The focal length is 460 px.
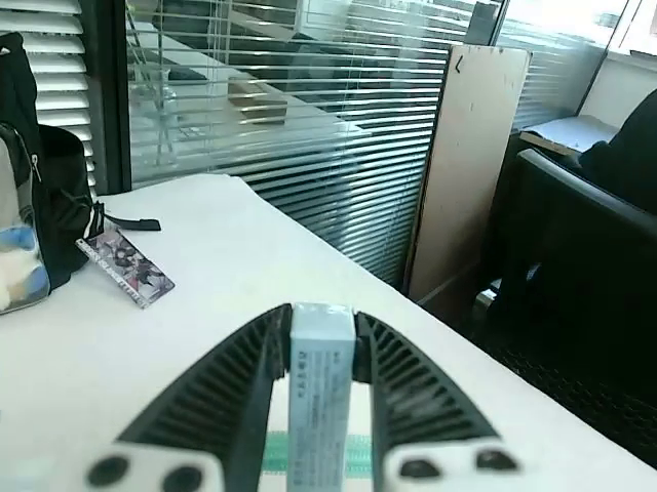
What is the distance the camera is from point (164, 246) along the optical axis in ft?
1.94

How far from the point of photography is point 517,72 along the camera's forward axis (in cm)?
133.1

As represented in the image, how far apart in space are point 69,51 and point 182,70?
0.16 metres

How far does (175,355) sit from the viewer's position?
446 mm

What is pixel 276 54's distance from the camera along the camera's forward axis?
2.703 ft

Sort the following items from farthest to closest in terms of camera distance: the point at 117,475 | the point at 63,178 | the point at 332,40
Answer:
the point at 332,40 → the point at 63,178 → the point at 117,475

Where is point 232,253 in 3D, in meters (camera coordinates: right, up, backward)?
(-0.139, -0.010, -0.607)

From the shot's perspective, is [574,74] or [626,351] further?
[574,74]

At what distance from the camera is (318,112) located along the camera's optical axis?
96.7 centimetres

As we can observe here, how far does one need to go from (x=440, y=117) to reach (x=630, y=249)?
0.61 meters

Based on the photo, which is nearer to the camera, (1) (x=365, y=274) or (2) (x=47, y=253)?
(2) (x=47, y=253)

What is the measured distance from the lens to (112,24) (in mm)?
577

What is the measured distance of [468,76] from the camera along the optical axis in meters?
1.15

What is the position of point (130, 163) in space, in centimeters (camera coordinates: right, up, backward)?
(-31.8, 12.7, -71.1)

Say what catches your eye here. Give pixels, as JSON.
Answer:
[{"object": "pale blue block", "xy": [320, 400]}]

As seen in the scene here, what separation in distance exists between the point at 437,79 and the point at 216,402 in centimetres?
124.6

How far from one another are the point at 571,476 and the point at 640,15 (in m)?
1.98

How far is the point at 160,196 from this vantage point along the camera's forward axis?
0.70 m
